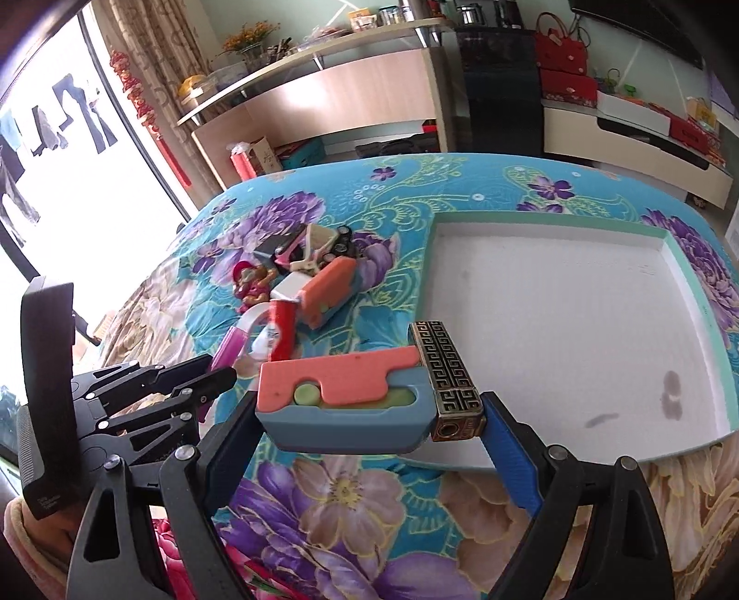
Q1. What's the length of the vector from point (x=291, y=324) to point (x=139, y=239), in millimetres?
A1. 1944mm

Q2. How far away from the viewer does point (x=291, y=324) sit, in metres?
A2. 0.221m

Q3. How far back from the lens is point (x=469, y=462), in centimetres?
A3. 15.5cm

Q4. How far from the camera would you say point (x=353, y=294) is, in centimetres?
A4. 26.6cm

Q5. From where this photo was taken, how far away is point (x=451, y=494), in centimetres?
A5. 14.6cm

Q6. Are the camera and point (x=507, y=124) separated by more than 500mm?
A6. yes

